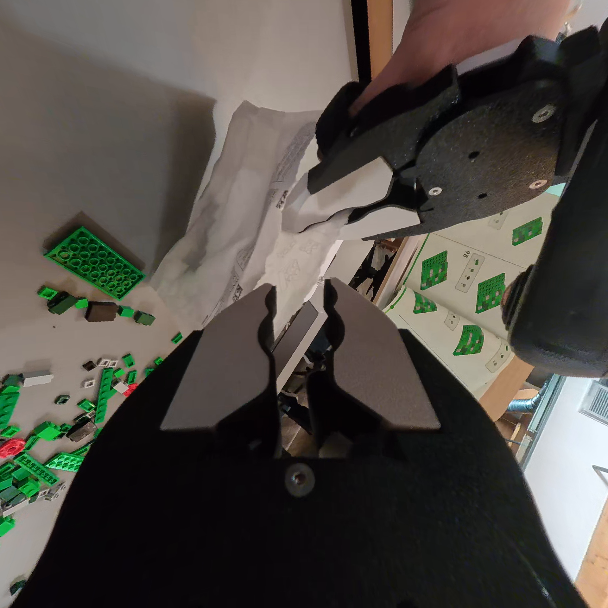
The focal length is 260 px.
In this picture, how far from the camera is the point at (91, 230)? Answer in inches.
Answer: Its depth is about 8 inches.
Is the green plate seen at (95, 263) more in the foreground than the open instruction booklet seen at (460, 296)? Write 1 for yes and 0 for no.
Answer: 1
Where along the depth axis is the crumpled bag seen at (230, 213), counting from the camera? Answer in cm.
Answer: Maybe 20 centimeters.
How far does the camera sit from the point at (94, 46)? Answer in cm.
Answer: Estimated at 16 centimeters.
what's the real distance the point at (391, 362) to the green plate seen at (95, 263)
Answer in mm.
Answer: Looks like 238 millimeters.
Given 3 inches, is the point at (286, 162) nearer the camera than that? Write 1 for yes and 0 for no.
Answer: 0
